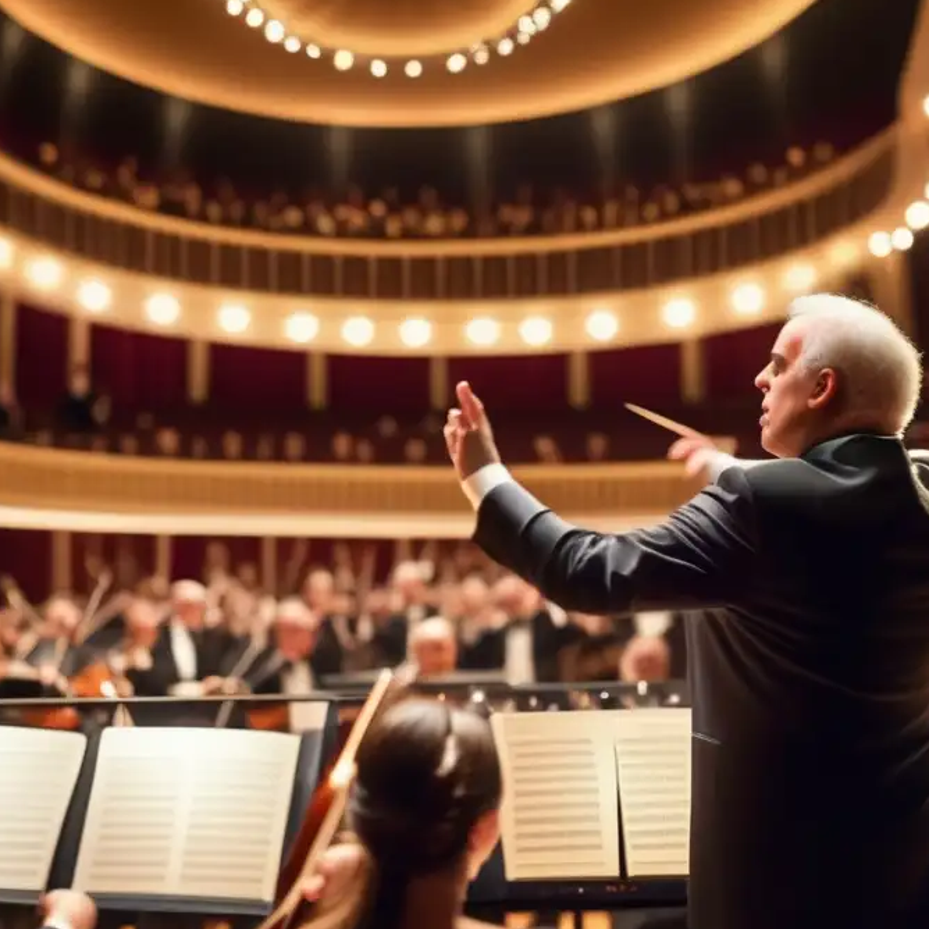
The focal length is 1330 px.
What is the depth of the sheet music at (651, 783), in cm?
314.6
